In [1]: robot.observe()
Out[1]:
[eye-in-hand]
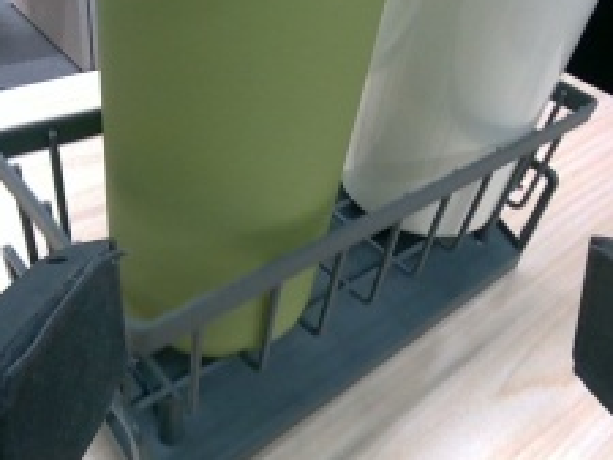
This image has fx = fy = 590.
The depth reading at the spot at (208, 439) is 0.208 m.
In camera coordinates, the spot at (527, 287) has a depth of 0.318 m.
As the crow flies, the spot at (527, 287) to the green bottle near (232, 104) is 0.240 m.
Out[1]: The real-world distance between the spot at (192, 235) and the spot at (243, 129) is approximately 0.034 m.
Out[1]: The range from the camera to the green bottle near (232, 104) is 0.128 m.
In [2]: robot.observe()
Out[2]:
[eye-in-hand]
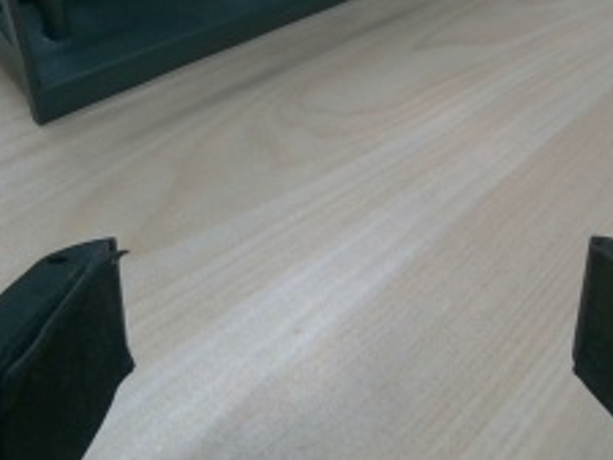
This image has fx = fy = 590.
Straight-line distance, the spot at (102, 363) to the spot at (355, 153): 0.133 m.
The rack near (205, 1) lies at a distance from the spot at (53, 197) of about 0.099 m.
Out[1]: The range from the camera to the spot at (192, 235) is 0.151 m.
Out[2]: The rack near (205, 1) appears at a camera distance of 0.222 m.
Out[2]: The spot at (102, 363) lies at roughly 0.089 m from the camera.
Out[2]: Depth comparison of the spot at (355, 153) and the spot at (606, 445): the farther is the spot at (355, 153).
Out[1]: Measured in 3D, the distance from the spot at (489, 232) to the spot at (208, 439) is 0.181 m.
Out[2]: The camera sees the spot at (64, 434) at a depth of 0.077 m.
